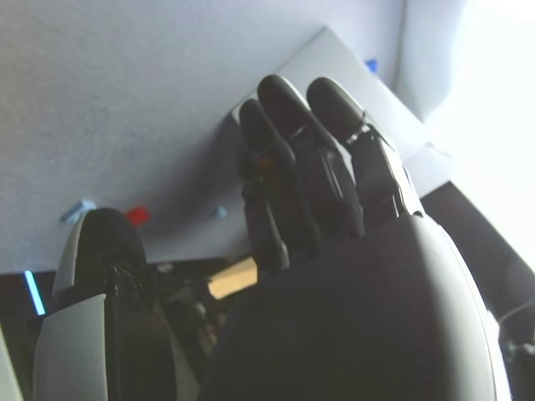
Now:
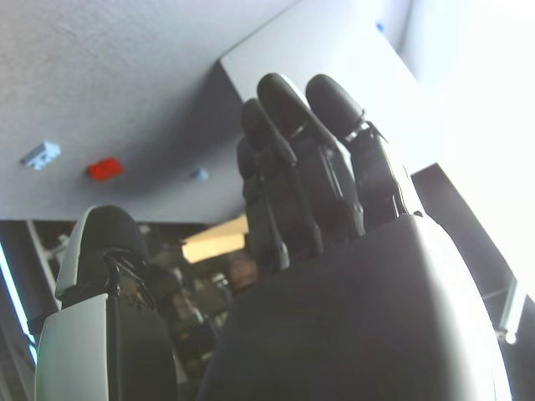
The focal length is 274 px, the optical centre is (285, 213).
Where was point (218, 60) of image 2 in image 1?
[230, 112]
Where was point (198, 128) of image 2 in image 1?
[215, 172]
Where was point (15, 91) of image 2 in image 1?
[58, 161]
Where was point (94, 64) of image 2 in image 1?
[123, 132]
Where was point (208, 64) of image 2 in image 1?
[221, 117]
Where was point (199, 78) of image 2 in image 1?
[213, 131]
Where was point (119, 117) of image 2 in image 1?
[145, 171]
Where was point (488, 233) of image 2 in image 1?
[510, 244]
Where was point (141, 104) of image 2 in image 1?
[164, 159]
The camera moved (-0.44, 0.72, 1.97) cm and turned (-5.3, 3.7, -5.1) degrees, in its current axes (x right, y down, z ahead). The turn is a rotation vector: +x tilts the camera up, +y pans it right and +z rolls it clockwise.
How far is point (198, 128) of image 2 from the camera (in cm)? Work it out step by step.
In image 1: (215, 172)
Lens distortion: small
Without the rotation = (215, 172) rotated by (5.3, -3.7, 5.1) degrees = (199, 137)
Disparity in y = 137 − 128 = 9 px, too small to triangulate
Depth ≈ 37.9 cm
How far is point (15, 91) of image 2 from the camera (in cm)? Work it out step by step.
In image 1: (58, 161)
Lens distortion: too large to triangulate
Depth ≈ 21.1 cm
